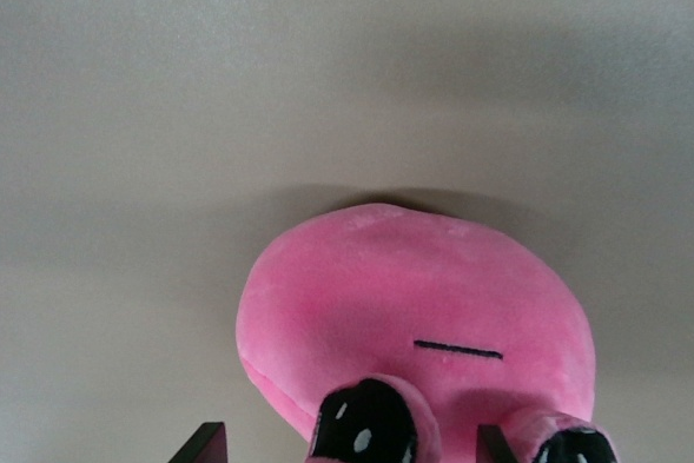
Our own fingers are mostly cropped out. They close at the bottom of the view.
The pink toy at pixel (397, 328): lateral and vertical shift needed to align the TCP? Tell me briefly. Shift 1.7cm to the right and 4.2cm up.
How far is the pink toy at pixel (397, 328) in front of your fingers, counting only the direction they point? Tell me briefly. 2.2cm ahead.
